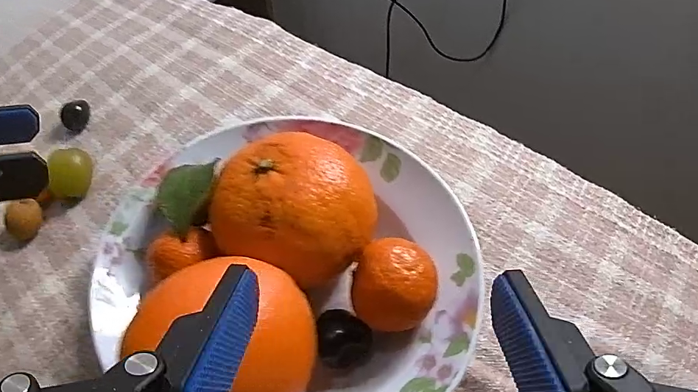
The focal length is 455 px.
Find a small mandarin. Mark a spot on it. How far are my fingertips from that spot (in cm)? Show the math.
Where the fingertips would meet: at (375, 285), depth ≈ 12.9 cm
Small mandarin: at (395, 285), depth ≈ 16.9 cm
Forward = object depth − fingertip depth = 16.9 − 12.9 = 4.0 cm
Right of the fingertips ≈ 0.8 cm
Down from the fingertips ≈ 1.1 cm
Distance = √(forward² + right² + down²) = √(4.0² + 0.8² + 1.1²) = 4.2 cm
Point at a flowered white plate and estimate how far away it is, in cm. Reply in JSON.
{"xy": [442, 203], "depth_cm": 21.3}
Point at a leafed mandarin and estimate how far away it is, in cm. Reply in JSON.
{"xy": [178, 251], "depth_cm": 17.9}
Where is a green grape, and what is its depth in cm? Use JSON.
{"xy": [70, 172], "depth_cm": 23.2}
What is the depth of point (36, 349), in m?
0.176
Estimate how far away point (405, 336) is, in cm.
18.5
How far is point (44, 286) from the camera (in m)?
0.202
